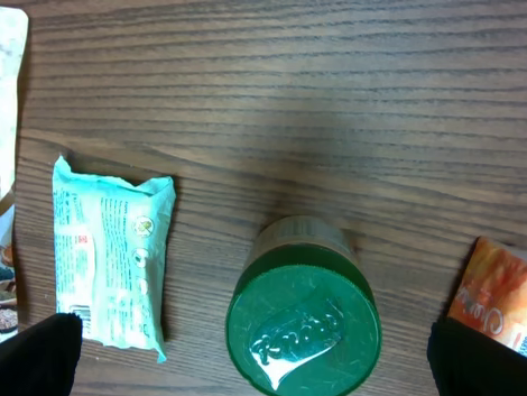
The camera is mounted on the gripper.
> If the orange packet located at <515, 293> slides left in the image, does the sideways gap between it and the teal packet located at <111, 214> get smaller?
Yes.
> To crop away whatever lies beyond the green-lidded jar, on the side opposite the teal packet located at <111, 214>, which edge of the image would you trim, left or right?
Right.
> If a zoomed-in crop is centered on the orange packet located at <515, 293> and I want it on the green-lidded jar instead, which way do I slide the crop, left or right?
Left.
